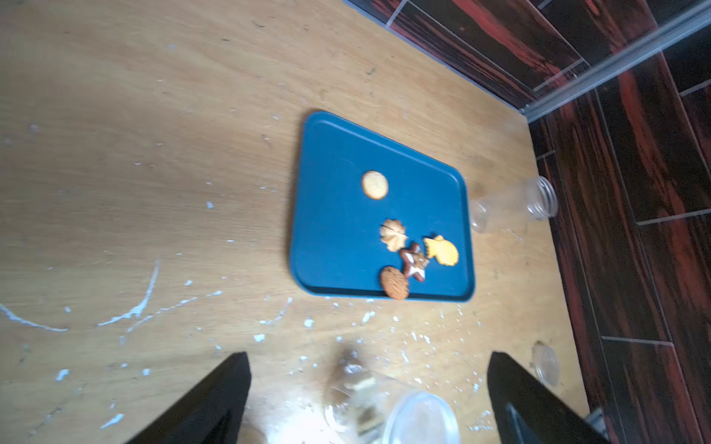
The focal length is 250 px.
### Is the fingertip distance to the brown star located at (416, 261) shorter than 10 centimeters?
no

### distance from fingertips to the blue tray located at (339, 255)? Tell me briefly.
Around 21.1 centimeters to the blue tray located at (339, 255).

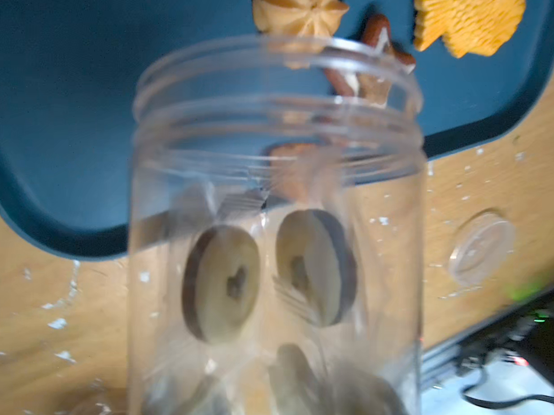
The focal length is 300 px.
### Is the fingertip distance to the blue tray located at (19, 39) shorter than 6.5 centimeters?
no

